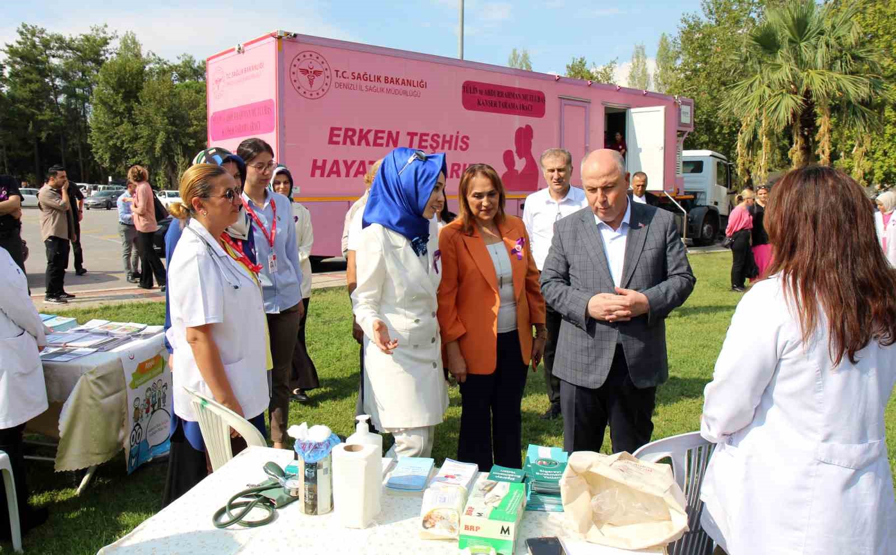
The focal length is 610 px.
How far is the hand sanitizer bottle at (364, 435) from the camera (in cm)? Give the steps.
Edges: (346, 438), (382, 452)
Real size ~ 11.1 cm
Size in the image = sqrt((382 - 346)**2 + (452 - 438)**2) = 39 px
Depth = focal length * real size / size in the image = 610 * 11.1 / 39 = 173.6 cm
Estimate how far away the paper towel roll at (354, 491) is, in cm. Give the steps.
Edges: (356, 443), (356, 528)
Real size ~ 22.9 cm
Size in the image = 528 - 443 = 85 px
Depth = focal length * real size / size in the image = 610 * 22.9 / 85 = 164.3 cm
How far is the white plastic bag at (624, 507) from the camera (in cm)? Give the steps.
Edges: (561, 501), (686, 501)
Real size ~ 32.9 cm
Size in the image = 686 - 561 = 125 px
Depth = focal length * real size / size in the image = 610 * 32.9 / 125 = 160.6 cm
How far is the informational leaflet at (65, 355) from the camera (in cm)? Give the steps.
Edges: (40, 352), (96, 351)
Real size ~ 30.6 cm
Size in the image = sqrt((96 - 40)**2 + (352 - 351)**2) = 56 px
Depth = focal length * real size / size in the image = 610 * 30.6 / 56 = 333.3 cm
